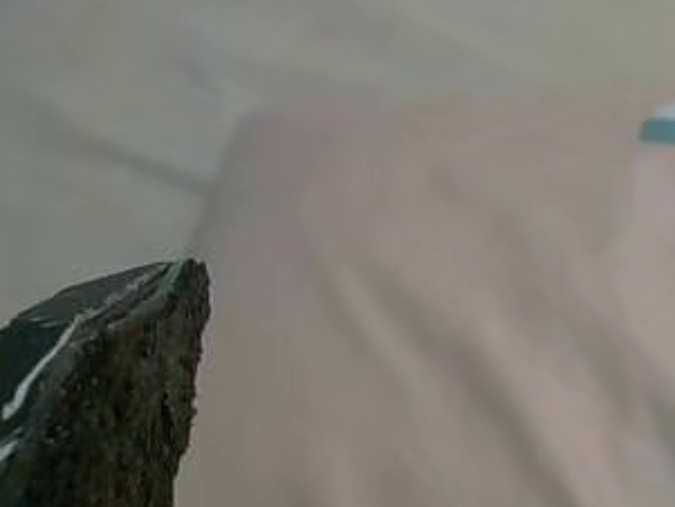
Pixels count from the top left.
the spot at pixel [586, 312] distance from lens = 12.4 inches
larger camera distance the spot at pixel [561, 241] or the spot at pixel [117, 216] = The spot at pixel [117, 216]
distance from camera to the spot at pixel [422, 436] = 12.0 inches
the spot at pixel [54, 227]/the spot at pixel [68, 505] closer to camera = The spot at pixel [68, 505]
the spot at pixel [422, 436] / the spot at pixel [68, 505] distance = 9.5 inches
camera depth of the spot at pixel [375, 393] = 12.6 inches
